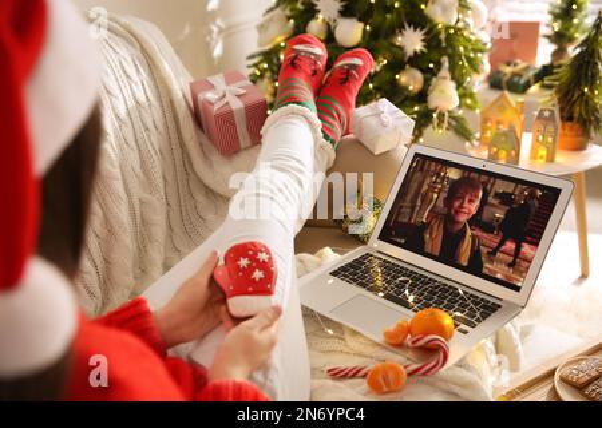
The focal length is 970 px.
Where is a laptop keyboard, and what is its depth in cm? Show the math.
Position in the image: (415, 289)
Edges: (340, 266), (491, 314)
Size in pixels = √((491 − 340)² + (314 − 266)²) = 158 px
True size ≈ 25.1 cm
Distance = focal length × true size ÷ size in pixels = 970 × 25.1 ÷ 158 = 154.1 cm
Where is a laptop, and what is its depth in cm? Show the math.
Position in the image: (447, 249)
Edges: (321, 313), (570, 182)
Size in pixels = √((570 − 321)² + (313 − 182)²) = 281 px
True size ≈ 44.6 cm
Distance = focal length × true size ÷ size in pixels = 970 × 44.6 ÷ 281 = 154.0 cm
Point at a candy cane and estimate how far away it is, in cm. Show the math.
Position in the image: (408, 367)
Edges: (328, 375), (448, 351)
Size in pixels = √((448 − 328)² + (375 − 351)²) = 122 px
True size ≈ 17.0 cm
Distance = focal length × true size ÷ size in pixels = 970 × 17.0 ÷ 122 = 135.2 cm
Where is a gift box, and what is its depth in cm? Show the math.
Position in the image: (229, 111)
Edges: (210, 76), (249, 146)
Size in pixels = √((249 − 210)² + (146 − 76)²) = 80 px
True size ≈ 16.2 cm
Distance = focal length × true size ÷ size in pixels = 970 × 16.2 ÷ 80 = 196.4 cm
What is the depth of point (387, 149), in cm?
194.1
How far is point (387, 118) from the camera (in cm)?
193.2
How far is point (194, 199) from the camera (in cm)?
196.3
